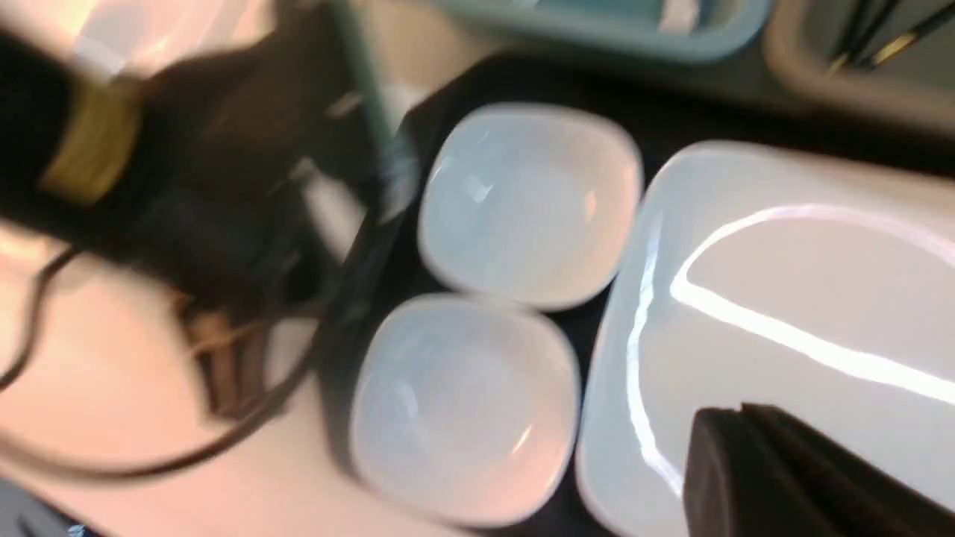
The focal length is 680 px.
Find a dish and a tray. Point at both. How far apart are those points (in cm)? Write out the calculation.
Dish: at (468, 381), depth ≈ 41.7 cm
Tray: at (671, 120), depth ≈ 42.2 cm
Difference in the image plane ≈ 20.5 cm
Depth difference = 42.2 - 41.7 = 0.5 cm
Total distance = √(difference in the image plane² + depth difference²) = √(20.5² + 0.5²) = 20.5 cm
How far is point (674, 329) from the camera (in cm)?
39.6
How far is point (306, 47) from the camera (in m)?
0.227
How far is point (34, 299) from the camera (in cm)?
49.9
